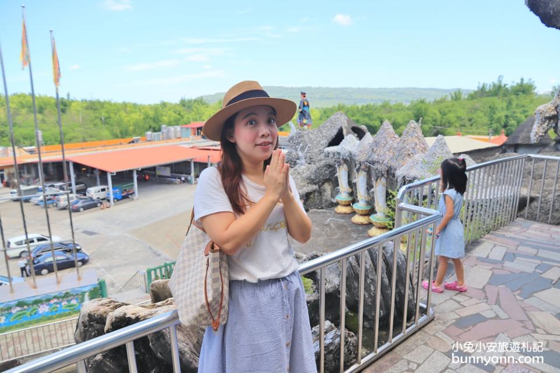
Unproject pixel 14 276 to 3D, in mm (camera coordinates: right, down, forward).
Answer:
(-10065, 3421, 14750)

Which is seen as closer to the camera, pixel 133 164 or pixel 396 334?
pixel 396 334

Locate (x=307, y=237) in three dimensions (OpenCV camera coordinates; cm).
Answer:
(10, 18, 139)

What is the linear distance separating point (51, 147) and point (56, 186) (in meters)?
7.31

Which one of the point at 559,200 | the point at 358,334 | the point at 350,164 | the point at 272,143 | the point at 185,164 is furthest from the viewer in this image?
the point at 185,164

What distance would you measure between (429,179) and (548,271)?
5.13ft

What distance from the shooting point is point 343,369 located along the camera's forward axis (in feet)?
7.45

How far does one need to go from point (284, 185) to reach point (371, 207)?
8432 mm

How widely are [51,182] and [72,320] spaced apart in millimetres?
23143

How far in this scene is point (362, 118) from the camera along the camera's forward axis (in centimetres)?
5409

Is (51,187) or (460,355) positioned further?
(51,187)

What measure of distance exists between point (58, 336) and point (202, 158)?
21.2 m

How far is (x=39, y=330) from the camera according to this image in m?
9.12

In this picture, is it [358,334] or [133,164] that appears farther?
[133,164]

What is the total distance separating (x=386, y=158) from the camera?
836cm

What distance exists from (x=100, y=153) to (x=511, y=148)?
24.9m

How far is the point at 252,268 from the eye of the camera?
1.22 meters

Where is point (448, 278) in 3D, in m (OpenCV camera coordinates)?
(1.58, 0.86, 3.63)

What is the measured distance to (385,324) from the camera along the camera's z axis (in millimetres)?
2830

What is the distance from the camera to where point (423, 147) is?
8.04m

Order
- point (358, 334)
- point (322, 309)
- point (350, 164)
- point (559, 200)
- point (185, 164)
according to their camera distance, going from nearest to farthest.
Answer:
point (322, 309) < point (358, 334) < point (559, 200) < point (350, 164) < point (185, 164)

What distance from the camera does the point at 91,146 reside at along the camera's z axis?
3341cm

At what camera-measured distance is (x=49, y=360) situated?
3.48ft
